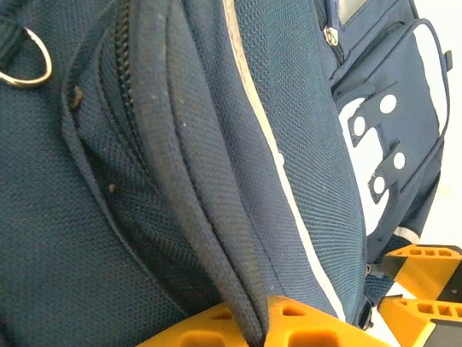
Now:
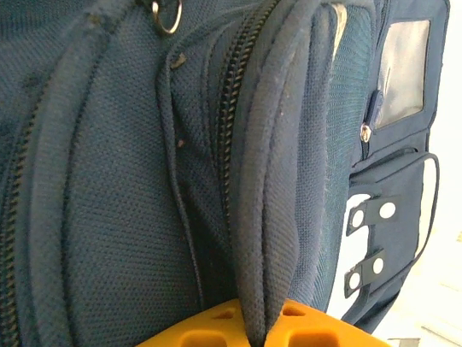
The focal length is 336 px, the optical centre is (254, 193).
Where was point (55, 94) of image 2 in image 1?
out of view
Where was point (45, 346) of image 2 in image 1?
out of view
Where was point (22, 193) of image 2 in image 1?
out of view
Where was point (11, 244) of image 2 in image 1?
out of view
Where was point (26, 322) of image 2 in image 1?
out of view
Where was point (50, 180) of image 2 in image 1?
out of view
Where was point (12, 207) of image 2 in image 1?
out of view
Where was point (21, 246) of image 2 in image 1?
out of view
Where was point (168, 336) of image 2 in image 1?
on the gripper
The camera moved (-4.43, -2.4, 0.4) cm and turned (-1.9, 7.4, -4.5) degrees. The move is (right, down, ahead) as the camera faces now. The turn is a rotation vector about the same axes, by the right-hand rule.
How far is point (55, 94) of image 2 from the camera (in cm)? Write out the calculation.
In image 1: out of view, so can't triangulate
Depth: about 6.3 cm
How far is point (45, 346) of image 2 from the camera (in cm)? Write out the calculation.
In image 1: out of view, so can't triangulate
Depth: about 6.2 cm
